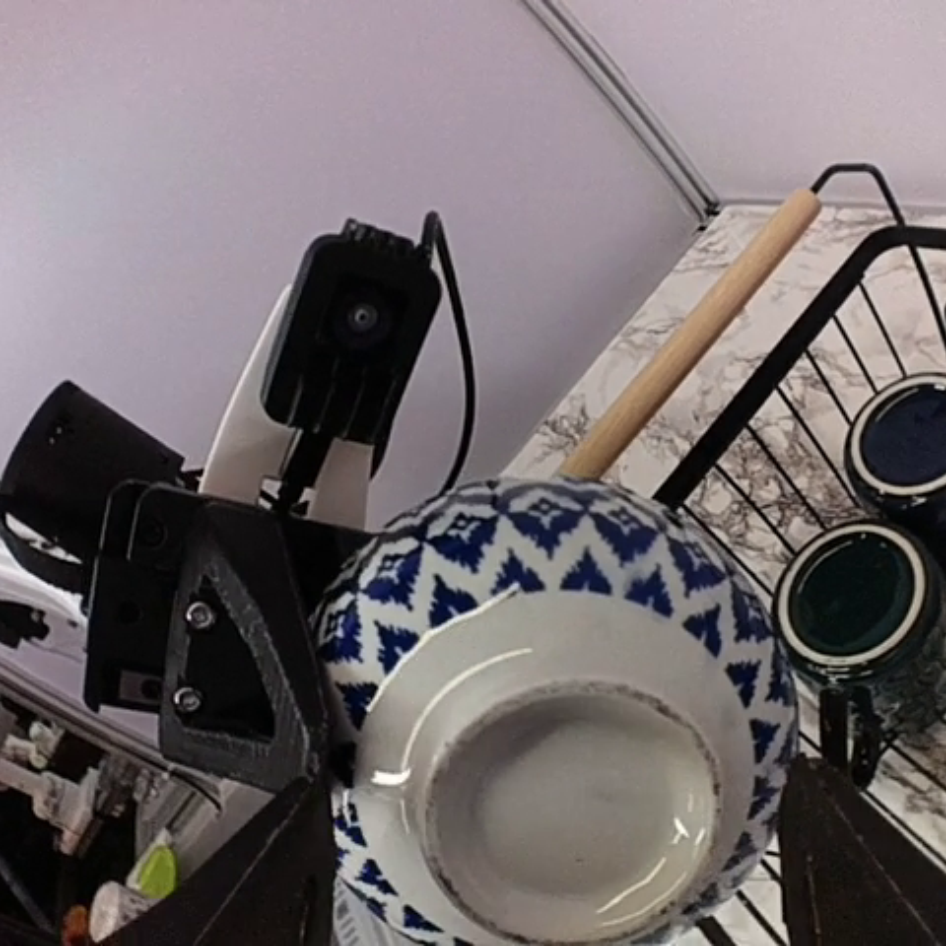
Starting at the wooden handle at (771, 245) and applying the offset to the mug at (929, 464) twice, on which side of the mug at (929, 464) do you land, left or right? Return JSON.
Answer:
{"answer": "right"}
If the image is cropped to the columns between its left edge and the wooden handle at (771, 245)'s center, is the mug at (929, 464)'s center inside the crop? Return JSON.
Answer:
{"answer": "no"}
